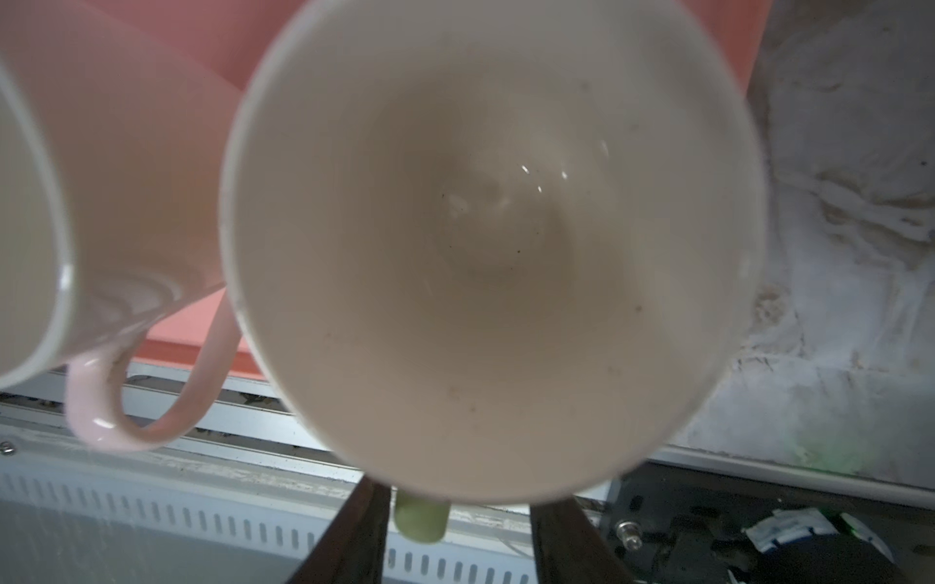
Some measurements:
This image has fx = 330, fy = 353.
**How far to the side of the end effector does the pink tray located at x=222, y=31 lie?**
Left 102mm.

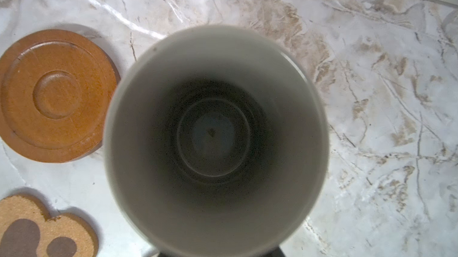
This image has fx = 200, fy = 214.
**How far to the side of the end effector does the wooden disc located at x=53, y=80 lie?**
Left 150mm.

